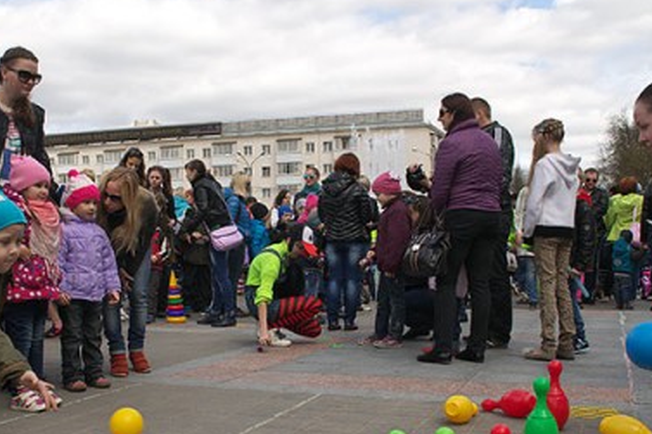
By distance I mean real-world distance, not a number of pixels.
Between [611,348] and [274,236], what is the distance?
4.57m

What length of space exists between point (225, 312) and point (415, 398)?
18.2 ft

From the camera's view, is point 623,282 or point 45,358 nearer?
point 45,358

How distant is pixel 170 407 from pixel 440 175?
3.19 m

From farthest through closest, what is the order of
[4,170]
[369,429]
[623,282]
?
[623,282] > [4,170] > [369,429]

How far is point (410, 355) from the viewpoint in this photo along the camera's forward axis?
7528 millimetres

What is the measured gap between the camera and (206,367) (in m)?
6.89

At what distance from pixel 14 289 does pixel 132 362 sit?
64.7 inches

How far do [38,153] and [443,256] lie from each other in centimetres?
355

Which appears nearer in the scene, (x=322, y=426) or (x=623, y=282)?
(x=322, y=426)

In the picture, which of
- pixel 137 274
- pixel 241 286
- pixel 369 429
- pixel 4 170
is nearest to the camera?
pixel 369 429

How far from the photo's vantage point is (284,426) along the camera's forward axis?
15.2 feet

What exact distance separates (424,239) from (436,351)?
103 centimetres

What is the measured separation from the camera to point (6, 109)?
214 inches

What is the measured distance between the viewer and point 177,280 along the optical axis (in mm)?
12002

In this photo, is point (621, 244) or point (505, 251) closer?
point (505, 251)

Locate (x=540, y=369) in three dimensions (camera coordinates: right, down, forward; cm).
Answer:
(183, 130, 670)

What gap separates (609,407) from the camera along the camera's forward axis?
5.17 metres

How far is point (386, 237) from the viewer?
810cm

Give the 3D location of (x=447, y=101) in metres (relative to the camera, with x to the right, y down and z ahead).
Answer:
(1.09, -1.04, 7.19)

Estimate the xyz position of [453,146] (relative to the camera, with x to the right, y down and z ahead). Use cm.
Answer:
(111, -61, 694)

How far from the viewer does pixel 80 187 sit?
6.22 meters

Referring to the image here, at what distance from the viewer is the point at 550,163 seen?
286 inches
